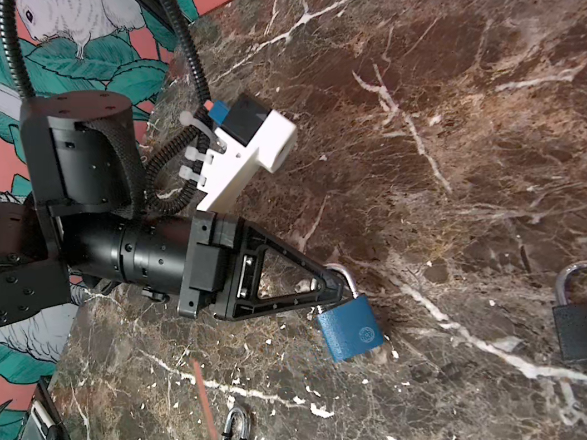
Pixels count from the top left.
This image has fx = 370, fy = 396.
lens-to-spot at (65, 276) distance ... 0.23 m
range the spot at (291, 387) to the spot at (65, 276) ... 0.20 m
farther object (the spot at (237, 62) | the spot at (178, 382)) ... The spot at (237, 62)
